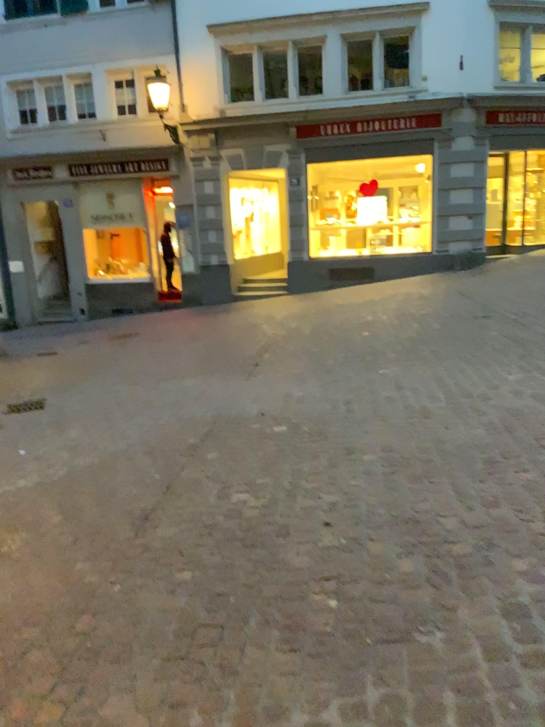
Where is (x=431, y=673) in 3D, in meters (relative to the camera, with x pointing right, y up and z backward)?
(0.46, -0.91, -1.75)

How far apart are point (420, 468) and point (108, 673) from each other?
1882 millimetres

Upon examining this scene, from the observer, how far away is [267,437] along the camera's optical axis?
4230mm

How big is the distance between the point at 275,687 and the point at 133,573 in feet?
3.36

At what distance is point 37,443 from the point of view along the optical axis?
4867mm

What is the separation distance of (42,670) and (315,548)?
3.67ft

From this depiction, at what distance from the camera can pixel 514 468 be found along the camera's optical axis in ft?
10.0

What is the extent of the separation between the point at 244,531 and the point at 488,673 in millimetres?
1362

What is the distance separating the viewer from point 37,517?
344cm

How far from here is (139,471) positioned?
12.9ft

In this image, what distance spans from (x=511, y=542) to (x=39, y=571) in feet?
6.81

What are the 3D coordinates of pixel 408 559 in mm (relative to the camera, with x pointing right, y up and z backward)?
(535, -793, -2359)

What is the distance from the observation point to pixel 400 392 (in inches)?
188

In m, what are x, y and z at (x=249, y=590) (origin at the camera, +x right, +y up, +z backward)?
(-0.08, -0.91, -2.34)

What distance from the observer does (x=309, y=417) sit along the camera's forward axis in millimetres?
4543

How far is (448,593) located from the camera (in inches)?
82.5

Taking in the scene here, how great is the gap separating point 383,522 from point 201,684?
113 centimetres

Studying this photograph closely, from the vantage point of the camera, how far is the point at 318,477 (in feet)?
11.0
